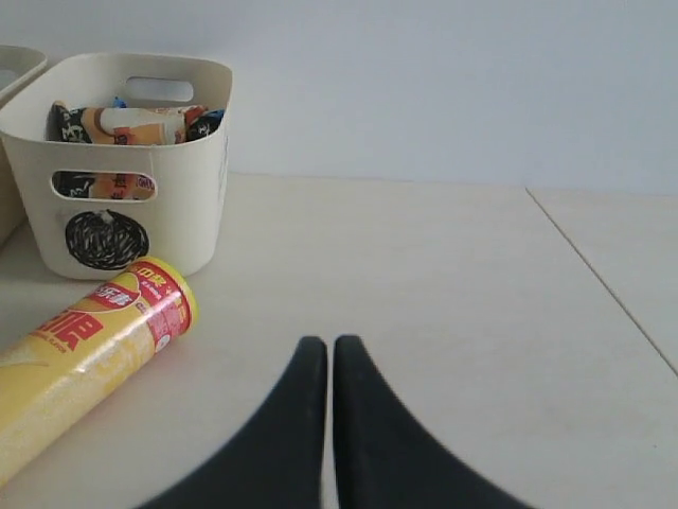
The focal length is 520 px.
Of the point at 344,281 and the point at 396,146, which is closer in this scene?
the point at 344,281

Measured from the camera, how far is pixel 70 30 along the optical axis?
1.918 ft

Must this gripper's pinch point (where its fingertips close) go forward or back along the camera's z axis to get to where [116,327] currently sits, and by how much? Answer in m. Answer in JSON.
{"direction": "forward", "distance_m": 0.234}

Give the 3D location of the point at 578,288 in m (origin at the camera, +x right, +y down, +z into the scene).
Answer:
(0.249, 0.058, 0.543)

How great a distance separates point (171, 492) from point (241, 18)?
0.60 m

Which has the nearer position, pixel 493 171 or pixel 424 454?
pixel 424 454

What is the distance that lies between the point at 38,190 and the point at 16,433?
0.20 meters

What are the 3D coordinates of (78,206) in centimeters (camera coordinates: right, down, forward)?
(-20.9, -2.1, 42.6)

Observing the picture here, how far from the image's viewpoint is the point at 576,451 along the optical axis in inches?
14.77

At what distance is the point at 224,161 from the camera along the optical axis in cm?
52.6

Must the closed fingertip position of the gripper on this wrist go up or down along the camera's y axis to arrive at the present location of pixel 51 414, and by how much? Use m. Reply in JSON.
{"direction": "down", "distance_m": 0.075}

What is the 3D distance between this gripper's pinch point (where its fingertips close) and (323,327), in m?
0.34

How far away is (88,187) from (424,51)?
397mm

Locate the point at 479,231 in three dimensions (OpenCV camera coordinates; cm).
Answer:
(16.9, -0.1, 62.1)

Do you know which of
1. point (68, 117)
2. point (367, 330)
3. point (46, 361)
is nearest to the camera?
point (46, 361)

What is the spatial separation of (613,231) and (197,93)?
0.53 m

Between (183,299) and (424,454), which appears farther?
(183,299)

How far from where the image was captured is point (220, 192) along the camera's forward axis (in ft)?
1.76

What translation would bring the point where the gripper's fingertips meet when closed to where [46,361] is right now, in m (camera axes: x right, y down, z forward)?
(-0.176, 0.046, 0.200)

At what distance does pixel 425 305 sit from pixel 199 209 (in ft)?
0.74

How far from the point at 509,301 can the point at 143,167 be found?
1.166ft

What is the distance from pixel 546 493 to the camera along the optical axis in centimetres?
34.5

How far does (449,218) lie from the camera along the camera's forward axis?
64.1cm

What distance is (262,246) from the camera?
0.55 m

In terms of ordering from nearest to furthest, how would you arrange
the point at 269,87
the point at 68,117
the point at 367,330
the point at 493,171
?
the point at 367,330, the point at 68,117, the point at 269,87, the point at 493,171

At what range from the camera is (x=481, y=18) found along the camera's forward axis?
60.0 centimetres

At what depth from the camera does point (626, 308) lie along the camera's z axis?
0.52 metres
